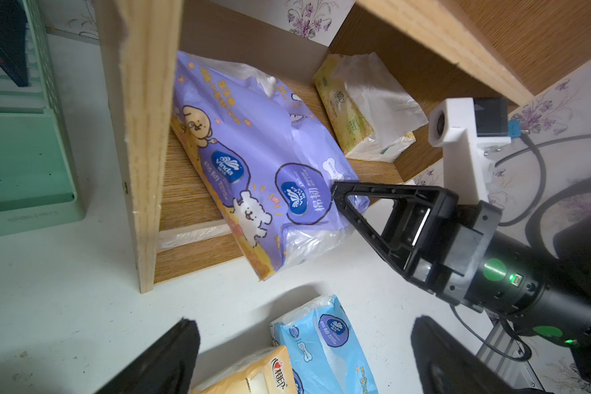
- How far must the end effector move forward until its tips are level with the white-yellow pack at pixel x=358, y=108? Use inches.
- 8.0 in.
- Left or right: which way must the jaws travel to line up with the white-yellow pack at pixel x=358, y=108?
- Right.
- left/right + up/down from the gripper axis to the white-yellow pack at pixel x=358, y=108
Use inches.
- 2.2 in right, then 2.3 in up.
